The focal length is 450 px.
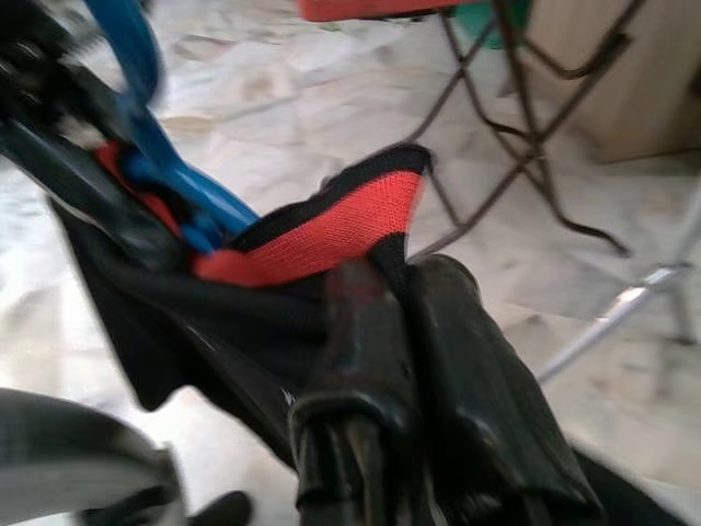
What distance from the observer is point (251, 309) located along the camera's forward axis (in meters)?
0.111

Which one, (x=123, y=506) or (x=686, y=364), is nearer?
(x=123, y=506)

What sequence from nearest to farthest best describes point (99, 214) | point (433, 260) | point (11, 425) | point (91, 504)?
1. point (433, 260)
2. point (99, 214)
3. point (11, 425)
4. point (91, 504)

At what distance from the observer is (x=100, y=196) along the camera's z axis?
149 millimetres

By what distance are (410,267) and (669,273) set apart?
0.752m

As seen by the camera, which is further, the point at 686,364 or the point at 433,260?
the point at 686,364

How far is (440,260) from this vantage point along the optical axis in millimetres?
97

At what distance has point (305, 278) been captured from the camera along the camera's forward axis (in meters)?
0.109

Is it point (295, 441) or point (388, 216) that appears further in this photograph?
point (388, 216)

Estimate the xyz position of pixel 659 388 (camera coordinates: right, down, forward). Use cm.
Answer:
(61.4, 26.0, 87.1)

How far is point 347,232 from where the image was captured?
102 millimetres

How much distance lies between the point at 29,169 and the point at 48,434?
0.869ft

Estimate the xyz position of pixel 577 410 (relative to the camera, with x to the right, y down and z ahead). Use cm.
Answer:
(43.8, 29.6, 84.9)

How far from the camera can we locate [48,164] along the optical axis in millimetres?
151

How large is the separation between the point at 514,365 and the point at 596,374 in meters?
0.980

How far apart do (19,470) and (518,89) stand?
0.788 meters

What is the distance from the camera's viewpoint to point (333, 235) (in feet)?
0.340

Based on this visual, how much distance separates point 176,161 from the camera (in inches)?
5.95

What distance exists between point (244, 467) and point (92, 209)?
0.780m

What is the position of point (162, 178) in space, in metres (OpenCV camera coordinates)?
(-0.066, -0.028, 0.151)

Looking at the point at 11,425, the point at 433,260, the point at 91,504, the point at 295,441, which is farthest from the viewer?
the point at 91,504

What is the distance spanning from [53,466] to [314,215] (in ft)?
1.156

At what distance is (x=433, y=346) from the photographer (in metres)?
0.066
